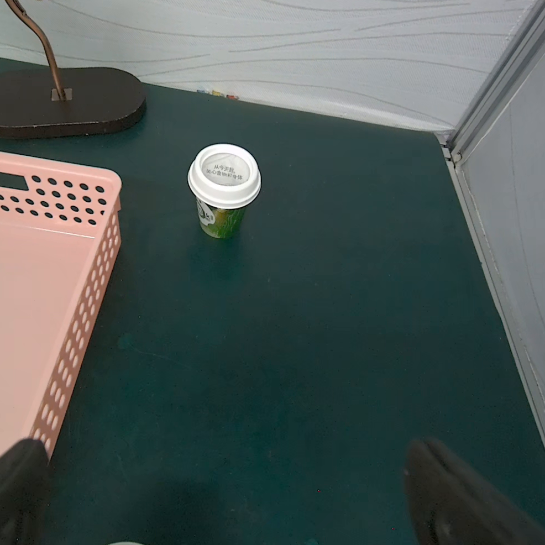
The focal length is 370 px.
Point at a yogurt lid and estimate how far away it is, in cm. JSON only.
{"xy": [225, 174], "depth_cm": 37.5}
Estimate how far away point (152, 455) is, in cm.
29.3
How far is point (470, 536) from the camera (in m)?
0.075
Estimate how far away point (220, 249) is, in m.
0.414
